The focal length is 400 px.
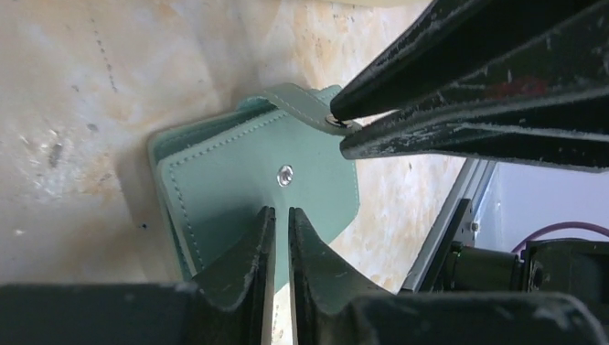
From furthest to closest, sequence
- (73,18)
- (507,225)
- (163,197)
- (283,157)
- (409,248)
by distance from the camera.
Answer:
(507,225) > (409,248) > (283,157) > (163,197) > (73,18)

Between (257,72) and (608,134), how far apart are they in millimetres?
122

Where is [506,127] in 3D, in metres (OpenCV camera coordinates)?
(0.051, -0.012, 0.104)

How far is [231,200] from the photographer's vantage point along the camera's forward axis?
13.9 centimetres

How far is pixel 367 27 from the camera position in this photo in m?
0.25

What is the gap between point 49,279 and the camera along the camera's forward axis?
0.10m

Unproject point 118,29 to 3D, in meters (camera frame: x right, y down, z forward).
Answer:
(-0.057, -0.043, 0.116)

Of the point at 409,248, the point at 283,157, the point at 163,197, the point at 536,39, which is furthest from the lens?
the point at 409,248

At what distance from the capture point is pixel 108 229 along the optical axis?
11.7 centimetres

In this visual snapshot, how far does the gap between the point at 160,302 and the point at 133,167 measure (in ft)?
0.33

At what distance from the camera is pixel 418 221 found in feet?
1.17

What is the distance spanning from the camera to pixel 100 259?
11.6 centimetres

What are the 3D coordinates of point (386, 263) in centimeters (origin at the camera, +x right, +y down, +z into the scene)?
(6.1, 6.8, 30.3)

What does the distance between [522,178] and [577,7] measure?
0.64 meters

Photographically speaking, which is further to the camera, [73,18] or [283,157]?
[283,157]

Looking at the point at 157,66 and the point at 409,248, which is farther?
the point at 409,248

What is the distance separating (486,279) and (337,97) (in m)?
0.32

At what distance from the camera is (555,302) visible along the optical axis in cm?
3.3

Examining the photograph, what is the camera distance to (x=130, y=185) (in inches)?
4.81

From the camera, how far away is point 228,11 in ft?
0.50

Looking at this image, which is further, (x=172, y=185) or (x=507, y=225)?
(x=507, y=225)

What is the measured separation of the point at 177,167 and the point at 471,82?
8.5 centimetres

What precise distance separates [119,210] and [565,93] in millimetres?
118
